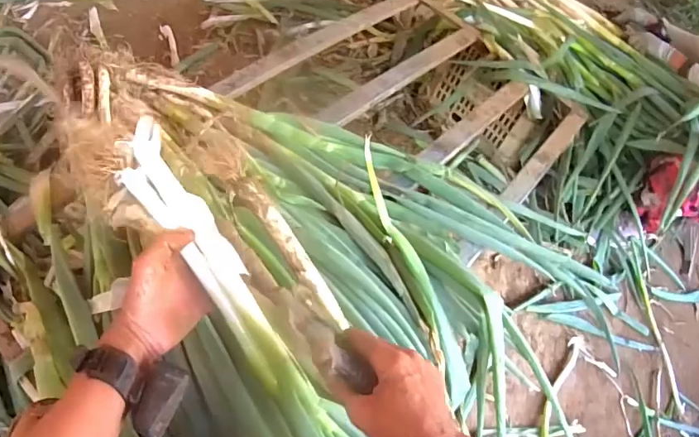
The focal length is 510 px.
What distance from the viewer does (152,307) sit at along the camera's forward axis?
443 millimetres

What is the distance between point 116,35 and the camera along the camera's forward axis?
136.6cm

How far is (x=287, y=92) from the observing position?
1373 millimetres

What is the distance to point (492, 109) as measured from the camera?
3.333 feet

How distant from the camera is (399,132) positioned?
1389mm

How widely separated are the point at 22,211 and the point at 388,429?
2.042ft

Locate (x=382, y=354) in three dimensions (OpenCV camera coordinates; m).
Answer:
(0.031, 0.120, 0.443)

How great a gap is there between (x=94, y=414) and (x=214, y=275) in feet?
0.61

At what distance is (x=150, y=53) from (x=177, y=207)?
1.09m

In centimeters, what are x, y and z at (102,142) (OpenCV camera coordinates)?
(-22.9, -7.7, 43.6)

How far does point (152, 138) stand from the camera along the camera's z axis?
18.20 inches

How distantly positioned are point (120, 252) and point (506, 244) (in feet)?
2.00

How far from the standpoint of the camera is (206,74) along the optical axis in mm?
1330

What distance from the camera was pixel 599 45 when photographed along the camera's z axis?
1191mm

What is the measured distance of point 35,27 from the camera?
1.34 meters

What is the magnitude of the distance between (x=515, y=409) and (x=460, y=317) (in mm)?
406

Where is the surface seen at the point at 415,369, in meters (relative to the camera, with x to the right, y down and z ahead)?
(0.061, 0.133, 0.438)
